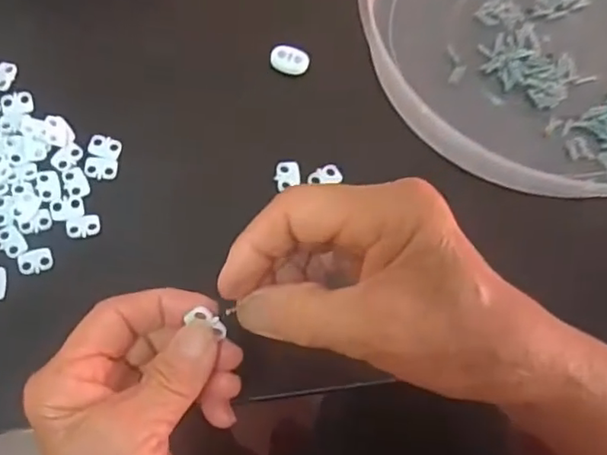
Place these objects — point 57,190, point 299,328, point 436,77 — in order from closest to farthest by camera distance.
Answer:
point 299,328 → point 57,190 → point 436,77

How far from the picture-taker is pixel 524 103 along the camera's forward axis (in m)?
0.393

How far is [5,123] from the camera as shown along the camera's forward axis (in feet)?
1.069

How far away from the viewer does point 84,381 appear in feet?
0.682

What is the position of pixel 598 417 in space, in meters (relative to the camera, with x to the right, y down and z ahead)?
(0.099, 0.067, 0.219)

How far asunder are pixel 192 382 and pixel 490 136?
0.796ft

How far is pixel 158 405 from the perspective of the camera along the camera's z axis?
0.689 ft

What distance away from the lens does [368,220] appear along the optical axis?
21.4 cm

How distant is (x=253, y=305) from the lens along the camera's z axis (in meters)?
0.231

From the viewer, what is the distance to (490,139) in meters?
0.382

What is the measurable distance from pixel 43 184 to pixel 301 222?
173mm

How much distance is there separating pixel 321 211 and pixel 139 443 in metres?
0.107

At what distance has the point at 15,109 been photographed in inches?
12.99

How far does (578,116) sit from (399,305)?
0.784 feet

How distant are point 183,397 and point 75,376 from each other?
0.143ft

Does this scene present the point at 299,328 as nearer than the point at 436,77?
Yes

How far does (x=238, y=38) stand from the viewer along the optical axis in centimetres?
47.1

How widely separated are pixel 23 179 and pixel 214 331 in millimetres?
160

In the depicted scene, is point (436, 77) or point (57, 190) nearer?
point (57, 190)

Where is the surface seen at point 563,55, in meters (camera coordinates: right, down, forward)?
(0.147, -0.096, 0.409)

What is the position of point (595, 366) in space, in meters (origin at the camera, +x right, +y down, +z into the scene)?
(0.098, 0.050, 0.221)

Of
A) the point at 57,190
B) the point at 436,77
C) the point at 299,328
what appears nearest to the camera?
the point at 299,328
